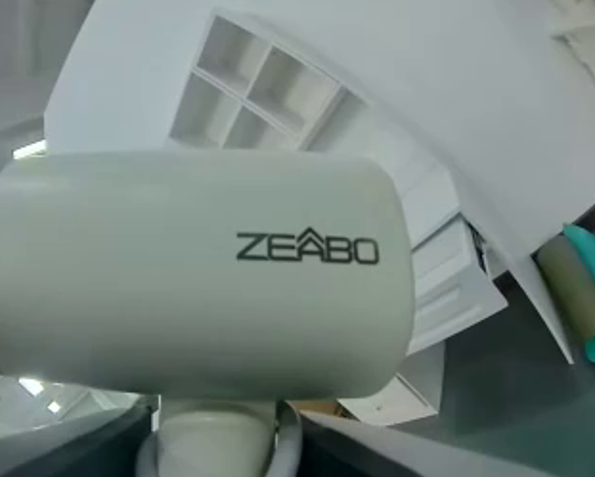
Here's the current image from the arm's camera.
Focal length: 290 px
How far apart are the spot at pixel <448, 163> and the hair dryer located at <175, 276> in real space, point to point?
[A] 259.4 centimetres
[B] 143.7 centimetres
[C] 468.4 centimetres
[B]
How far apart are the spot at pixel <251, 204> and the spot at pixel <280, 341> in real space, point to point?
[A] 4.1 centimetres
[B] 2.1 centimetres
[A]
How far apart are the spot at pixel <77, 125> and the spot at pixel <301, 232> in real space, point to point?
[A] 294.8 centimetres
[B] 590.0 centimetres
[A]
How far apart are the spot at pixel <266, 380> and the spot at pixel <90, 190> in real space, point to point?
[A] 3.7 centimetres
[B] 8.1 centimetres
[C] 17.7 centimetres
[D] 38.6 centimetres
[B]
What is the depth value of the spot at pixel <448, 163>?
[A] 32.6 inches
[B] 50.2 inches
[B]
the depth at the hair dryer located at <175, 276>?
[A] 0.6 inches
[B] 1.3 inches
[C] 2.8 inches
[C]
